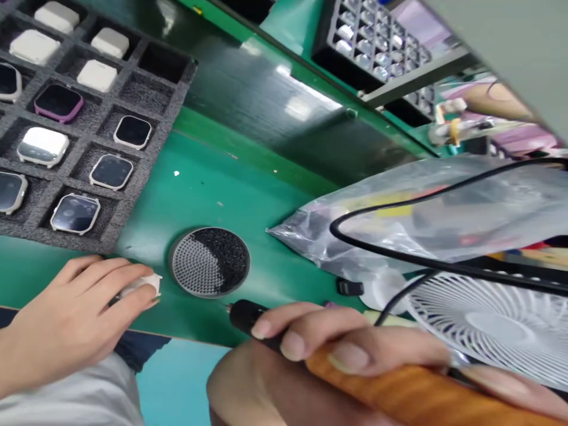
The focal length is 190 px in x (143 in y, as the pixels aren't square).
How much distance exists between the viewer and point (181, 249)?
0.220 meters

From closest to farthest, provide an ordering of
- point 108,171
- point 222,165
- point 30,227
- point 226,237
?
point 30,227 < point 108,171 < point 226,237 < point 222,165

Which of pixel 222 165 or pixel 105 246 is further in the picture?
pixel 222 165

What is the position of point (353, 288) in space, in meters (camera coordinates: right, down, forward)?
(0.101, 0.172, 0.455)

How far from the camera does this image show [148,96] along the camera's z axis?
193mm

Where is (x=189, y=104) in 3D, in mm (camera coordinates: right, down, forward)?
(-126, -234, 277)

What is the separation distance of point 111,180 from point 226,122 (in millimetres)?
261

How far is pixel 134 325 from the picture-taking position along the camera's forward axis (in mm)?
189

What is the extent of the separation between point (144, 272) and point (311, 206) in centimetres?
29.4

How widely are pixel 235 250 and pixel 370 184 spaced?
0.217 m

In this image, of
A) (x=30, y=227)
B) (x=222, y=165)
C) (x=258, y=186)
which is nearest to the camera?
(x=30, y=227)

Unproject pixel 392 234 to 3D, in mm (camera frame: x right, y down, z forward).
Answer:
(121, 37, 375)

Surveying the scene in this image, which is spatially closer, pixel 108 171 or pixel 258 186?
pixel 108 171

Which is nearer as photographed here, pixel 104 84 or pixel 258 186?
pixel 104 84

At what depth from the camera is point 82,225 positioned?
11.4 cm

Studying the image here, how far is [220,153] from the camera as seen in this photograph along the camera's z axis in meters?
0.309

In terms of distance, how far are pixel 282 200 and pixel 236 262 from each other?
17.0 centimetres

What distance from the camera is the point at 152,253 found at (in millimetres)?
199

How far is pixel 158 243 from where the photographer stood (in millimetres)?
207

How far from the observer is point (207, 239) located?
0.245 metres

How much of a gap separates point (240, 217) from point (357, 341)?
20.2 centimetres

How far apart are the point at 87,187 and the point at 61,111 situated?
11.2cm

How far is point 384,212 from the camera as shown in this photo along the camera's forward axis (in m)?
0.397
